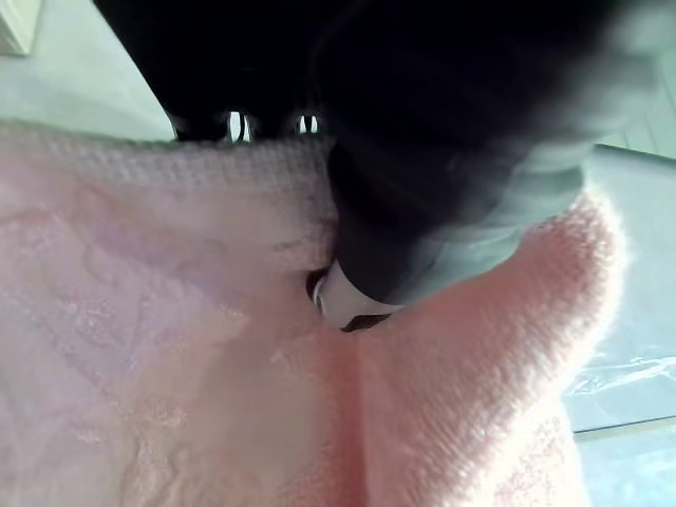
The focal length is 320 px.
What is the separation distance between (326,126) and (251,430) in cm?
11.7

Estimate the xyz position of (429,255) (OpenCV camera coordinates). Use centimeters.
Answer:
(1.8, -0.2, 6.9)

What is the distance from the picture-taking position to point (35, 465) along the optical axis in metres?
0.112

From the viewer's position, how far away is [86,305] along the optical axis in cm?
12.7

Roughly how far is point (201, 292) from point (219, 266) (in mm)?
13

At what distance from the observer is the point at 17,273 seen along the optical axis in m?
0.127

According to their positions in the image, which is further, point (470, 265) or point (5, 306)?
point (5, 306)

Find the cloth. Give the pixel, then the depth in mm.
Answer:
(160, 350), 128 mm

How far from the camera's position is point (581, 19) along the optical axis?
0.038 metres

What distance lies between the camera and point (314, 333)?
0.135 m

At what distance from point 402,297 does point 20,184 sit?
0.160m

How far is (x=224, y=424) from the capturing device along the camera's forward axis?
0.125 meters

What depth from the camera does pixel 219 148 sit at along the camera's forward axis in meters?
0.111

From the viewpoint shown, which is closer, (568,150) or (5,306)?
(568,150)

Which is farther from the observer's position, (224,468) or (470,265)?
(224,468)

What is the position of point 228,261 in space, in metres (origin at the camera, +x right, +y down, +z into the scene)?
(-0.050, 0.000, 0.135)

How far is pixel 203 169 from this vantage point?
0.115 meters

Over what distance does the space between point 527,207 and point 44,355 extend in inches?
6.65
